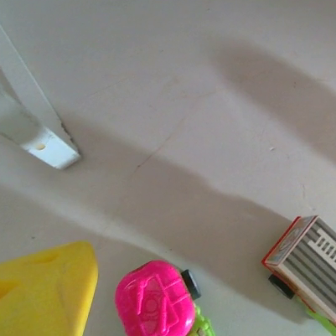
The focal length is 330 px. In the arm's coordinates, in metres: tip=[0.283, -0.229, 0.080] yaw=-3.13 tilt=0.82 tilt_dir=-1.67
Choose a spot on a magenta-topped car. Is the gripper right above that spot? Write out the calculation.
Magenta-topped car: pixel (155, 301)
Spot straight below the gripper: (206, 258)
Offset right in the picture ≈ -0.020 m
Offset up in the picture ≈ -0.015 m
Picture right, in the arm's axes = (cos(yaw), sin(yaw)) = (cos(-3.13), sin(-3.13)) = (-1.000, -0.012)
Picture up, in the arm's axes = (-sin(yaw), cos(yaw)) = (0.012, -1.000)
Move = offset right × picture right + offset up × picture up = -0.020 × (-1.000, -0.012) + (-0.015) × (0.012, -1.000) = (0.020, 0.015) m
Target = tip + move = (0.283, -0.229) + (0.020, 0.015) = (0.303, -0.214) m
Distance to move = √(0.020² + 0.015²) = 0.025 m
Lined up (within 0.02 m)? 0.025 ≥ 0.02, so no
